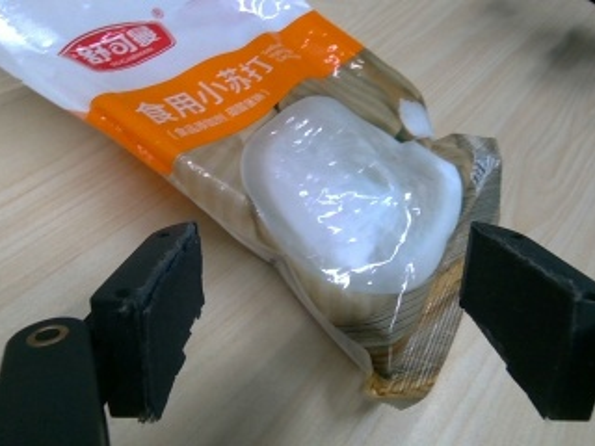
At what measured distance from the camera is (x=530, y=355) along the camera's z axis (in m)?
0.08

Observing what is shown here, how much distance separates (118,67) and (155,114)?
28mm

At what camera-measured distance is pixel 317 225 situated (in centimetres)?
12.7

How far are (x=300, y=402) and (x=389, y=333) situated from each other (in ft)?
0.12

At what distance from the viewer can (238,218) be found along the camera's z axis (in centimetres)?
13.1

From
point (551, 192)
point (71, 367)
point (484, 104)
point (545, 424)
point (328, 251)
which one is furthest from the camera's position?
point (484, 104)

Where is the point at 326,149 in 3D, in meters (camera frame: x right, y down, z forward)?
(0.010, -0.025, 0.140)

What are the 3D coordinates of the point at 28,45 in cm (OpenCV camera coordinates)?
(-9.6, -6.4, 14.2)

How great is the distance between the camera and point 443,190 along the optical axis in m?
0.15

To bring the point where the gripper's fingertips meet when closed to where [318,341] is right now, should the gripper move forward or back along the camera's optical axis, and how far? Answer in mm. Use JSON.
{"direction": "forward", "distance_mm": 28}

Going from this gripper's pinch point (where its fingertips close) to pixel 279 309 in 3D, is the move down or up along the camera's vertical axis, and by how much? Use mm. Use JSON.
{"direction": "down", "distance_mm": 24}

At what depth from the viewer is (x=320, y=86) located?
17.5cm

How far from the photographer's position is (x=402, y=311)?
12.6 centimetres

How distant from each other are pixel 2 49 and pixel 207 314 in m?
0.12

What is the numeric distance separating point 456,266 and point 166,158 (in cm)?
10.5

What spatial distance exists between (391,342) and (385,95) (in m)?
0.12

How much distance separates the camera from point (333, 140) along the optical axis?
14.2 centimetres

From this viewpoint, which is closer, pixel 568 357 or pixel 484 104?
pixel 568 357

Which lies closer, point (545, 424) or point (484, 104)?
point (545, 424)

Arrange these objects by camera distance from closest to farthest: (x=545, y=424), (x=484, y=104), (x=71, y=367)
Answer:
(x=71, y=367) → (x=545, y=424) → (x=484, y=104)

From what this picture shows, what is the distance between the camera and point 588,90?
0.972 feet

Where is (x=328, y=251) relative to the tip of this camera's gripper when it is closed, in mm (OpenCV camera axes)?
(-1, 2, 12)

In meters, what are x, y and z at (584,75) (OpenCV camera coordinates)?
(0.222, -0.114, 0.308)

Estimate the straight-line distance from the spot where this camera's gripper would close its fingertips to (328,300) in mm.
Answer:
20

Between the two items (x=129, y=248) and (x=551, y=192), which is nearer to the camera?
(x=129, y=248)

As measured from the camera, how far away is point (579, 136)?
0.26 meters

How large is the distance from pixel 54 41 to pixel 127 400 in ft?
0.46
